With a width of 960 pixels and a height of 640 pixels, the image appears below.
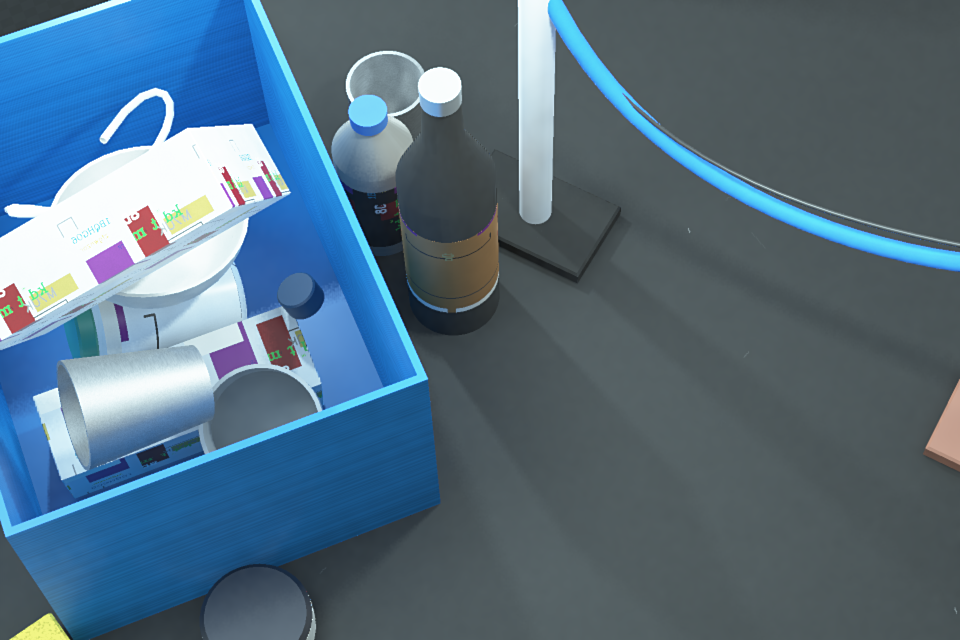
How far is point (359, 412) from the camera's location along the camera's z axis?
50.24 inches

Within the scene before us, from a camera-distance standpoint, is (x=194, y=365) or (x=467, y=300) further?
(x=467, y=300)

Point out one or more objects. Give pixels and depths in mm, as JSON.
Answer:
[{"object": "box", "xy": [131, 226], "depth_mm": 1190}, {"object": "cup", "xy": [132, 400], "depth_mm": 1274}]

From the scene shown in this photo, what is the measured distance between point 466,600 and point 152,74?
0.499 meters

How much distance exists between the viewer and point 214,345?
1.451 meters

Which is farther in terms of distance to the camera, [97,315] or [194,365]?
[97,315]

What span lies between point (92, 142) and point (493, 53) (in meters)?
0.368

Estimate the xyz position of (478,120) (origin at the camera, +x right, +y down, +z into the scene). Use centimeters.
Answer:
(-0.1, -17.6, 164.1)

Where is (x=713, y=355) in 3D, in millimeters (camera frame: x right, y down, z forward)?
(192, 29, 1525)

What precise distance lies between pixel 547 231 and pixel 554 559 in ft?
0.949

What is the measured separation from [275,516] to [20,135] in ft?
1.322

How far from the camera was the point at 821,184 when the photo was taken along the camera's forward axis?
5.254ft

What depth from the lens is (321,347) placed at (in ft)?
5.029

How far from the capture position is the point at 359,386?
1515 millimetres

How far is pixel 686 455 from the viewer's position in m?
1.483

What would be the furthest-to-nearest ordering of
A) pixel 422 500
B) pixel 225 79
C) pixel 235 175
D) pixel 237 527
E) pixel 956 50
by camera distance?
1. pixel 956 50
2. pixel 225 79
3. pixel 422 500
4. pixel 237 527
5. pixel 235 175

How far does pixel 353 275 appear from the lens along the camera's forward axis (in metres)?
1.434

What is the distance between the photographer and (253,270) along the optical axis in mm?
1569
